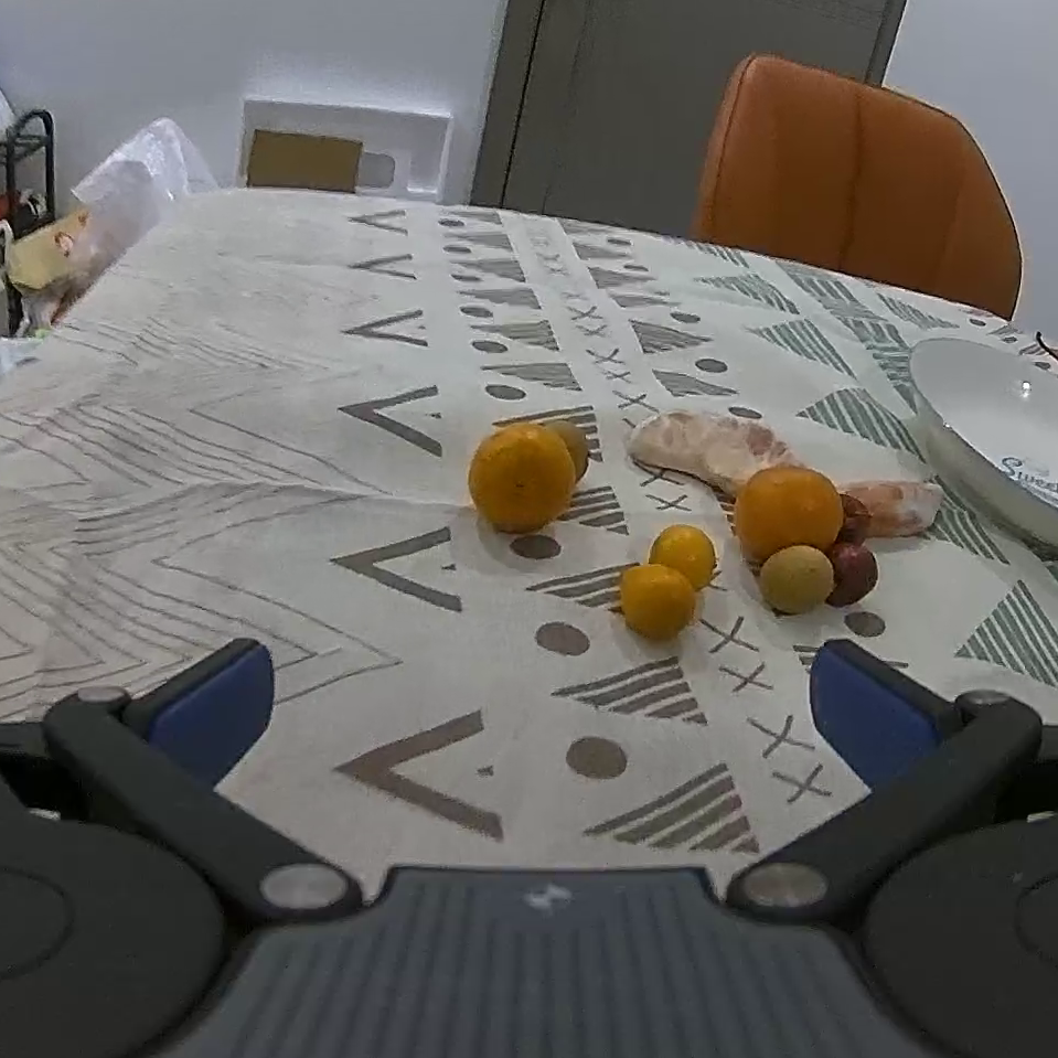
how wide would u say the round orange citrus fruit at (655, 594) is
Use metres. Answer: ~0.026 metres
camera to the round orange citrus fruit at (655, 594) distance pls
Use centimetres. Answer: ~27.0 centimetres
